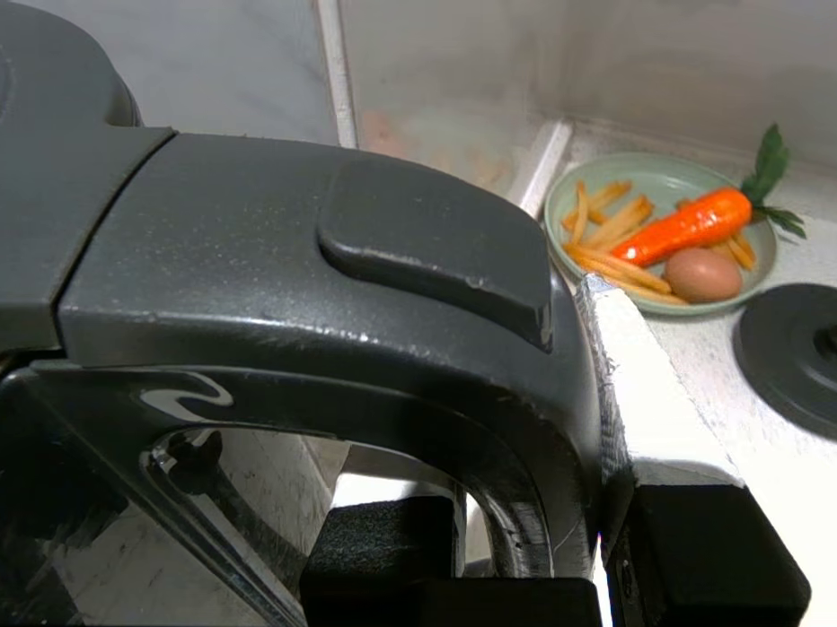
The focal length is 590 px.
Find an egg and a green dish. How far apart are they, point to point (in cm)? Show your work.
Egg: pixel (703, 276), depth ≈ 45.0 cm
Green dish: pixel (667, 178), depth ≈ 55.8 cm
Gap across the image ≈ 10.5 cm
Depth gap = 55.8 − 45.0 = 10.8 cm
Distance = √(gap across the image² + depth gap²) = √(10.5² + 10.8²) = 15.1 cm
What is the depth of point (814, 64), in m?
0.472
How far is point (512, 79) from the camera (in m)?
0.358
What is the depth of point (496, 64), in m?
0.315
